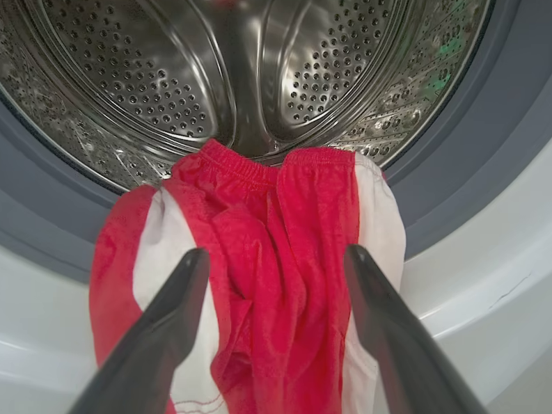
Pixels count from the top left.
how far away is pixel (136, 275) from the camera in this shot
The camera is 6.9 inches from pixel (136, 275).

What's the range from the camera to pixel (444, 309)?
Roughly 9.9 inches from the viewpoint.

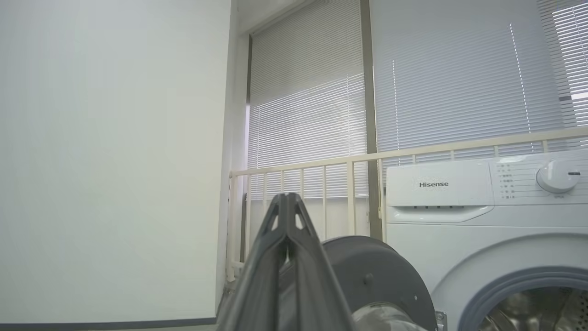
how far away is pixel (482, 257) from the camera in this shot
The camera is 16.3 inches from pixel (482, 257).

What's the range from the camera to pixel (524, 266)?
Roughly 14.8 inches from the viewpoint.

